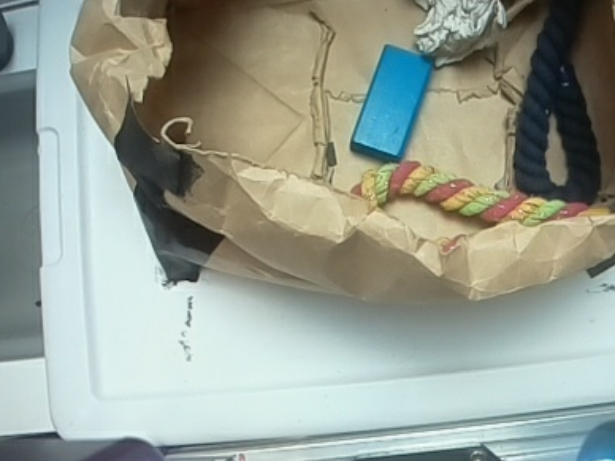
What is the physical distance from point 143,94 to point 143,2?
4.4 cm

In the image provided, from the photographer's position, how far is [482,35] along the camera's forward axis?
0.279 meters

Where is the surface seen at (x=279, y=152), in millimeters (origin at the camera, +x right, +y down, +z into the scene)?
(-16, -44, 307)

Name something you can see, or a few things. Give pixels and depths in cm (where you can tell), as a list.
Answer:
- multicoloured rope [476, 195]
- blue block [392, 102]: 29.3 cm
- paper basket [118, 56]: 21.8 cm

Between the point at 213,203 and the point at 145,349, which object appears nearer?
the point at 213,203

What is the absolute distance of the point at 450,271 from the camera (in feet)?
0.622

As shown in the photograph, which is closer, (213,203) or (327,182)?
(213,203)

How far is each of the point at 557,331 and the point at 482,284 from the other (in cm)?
11.3

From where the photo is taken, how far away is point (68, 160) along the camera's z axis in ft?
1.051

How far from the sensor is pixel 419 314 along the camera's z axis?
280 millimetres

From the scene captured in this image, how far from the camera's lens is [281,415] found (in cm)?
27.8

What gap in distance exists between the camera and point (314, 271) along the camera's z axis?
0.206 m

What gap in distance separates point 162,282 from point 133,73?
0.125 m

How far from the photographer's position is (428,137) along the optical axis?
301 millimetres

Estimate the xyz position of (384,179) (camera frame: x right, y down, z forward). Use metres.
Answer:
(0.041, -0.028, 0.287)

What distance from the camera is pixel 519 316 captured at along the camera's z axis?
273 millimetres

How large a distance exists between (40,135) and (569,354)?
1.087 feet
